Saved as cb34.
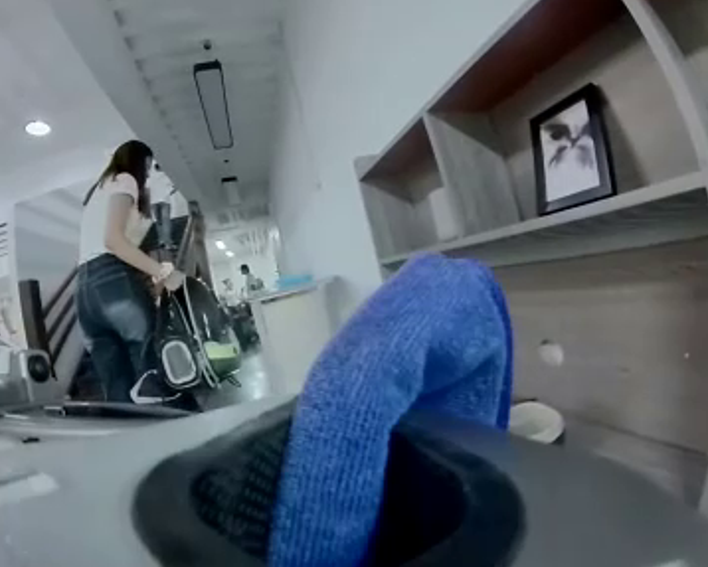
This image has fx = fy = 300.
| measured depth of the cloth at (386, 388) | 3.2 inches |
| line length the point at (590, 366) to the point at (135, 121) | 122.9 inches |
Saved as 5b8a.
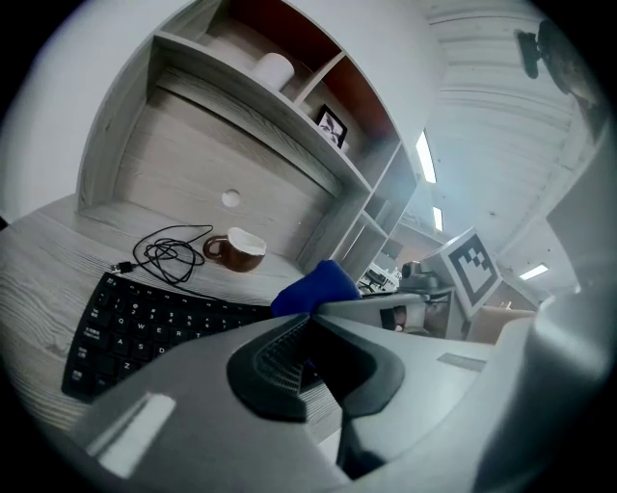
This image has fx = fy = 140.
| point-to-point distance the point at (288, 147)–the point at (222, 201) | 9.0 inches |
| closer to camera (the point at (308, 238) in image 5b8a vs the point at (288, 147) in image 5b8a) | the point at (288, 147) in image 5b8a |
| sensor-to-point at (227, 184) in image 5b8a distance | 13.1 inches |
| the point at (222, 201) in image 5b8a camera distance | 13.6 inches |
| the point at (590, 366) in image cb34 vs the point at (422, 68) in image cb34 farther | the point at (422, 68) in image cb34 |
